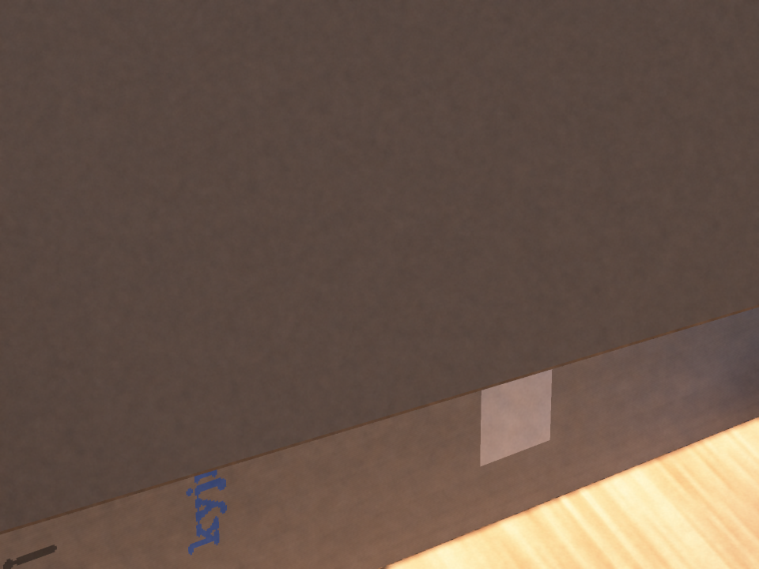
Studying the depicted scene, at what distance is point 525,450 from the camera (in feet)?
1.519

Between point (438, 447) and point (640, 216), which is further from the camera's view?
point (438, 447)

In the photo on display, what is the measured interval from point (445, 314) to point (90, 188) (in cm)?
5.4

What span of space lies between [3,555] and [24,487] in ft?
0.424

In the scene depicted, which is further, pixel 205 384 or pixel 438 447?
pixel 438 447

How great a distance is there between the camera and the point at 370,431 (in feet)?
1.427

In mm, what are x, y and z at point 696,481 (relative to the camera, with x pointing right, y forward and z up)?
(64, 481, -40)

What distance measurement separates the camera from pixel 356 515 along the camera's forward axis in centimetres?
44.0

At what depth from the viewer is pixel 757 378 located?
501mm

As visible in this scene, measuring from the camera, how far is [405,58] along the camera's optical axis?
0.904 feet

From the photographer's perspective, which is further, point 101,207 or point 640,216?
point 640,216

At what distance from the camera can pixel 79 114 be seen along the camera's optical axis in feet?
0.833

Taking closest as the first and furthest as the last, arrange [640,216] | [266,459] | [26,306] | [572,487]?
[26,306] < [640,216] < [266,459] < [572,487]

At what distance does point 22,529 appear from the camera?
1.286 ft

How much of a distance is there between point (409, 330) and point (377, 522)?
6.26 inches

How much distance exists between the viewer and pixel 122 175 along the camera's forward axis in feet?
0.851

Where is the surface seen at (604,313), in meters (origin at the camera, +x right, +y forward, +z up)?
(0.029, 0.307, -0.004)

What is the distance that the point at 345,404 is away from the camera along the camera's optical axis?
0.288 m

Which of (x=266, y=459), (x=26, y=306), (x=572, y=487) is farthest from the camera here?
(x=572, y=487)

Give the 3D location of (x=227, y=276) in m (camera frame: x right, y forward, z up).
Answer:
(-0.017, 0.272, 0.001)
